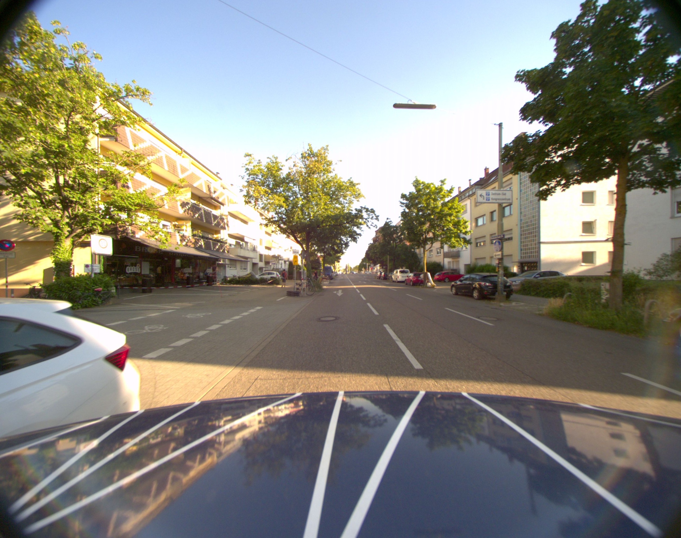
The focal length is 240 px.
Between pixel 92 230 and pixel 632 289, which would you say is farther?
pixel 92 230

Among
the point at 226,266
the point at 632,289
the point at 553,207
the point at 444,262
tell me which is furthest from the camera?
the point at 444,262

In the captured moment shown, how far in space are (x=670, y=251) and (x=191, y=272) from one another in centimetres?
3327

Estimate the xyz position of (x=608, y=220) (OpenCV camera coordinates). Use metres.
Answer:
(24.18, -4.68, 21.69)

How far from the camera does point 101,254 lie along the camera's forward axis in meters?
11.5

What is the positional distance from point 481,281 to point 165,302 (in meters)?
16.8

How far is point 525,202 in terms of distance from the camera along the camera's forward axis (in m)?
23.8

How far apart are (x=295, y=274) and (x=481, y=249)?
109ft

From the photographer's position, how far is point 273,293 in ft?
58.4

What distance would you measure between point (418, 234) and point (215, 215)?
2198 cm

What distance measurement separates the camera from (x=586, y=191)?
71.8 ft

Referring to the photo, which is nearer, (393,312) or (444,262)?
(393,312)

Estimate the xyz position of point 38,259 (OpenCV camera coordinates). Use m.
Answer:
(-17.10, -0.66, 13.48)

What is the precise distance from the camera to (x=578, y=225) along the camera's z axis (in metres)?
21.7

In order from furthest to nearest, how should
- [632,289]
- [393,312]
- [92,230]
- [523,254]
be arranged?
[523,254]
[92,230]
[632,289]
[393,312]

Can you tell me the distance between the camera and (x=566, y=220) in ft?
71.3

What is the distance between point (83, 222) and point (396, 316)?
51.4 feet

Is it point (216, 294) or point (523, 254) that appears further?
point (523, 254)

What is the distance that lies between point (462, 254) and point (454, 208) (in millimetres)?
16710

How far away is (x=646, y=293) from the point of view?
367 inches

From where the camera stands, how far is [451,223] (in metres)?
21.7

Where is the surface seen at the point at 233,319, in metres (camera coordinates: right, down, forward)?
(-3.77, 1.68, 8.35)

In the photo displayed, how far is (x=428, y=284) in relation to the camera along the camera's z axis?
2245cm
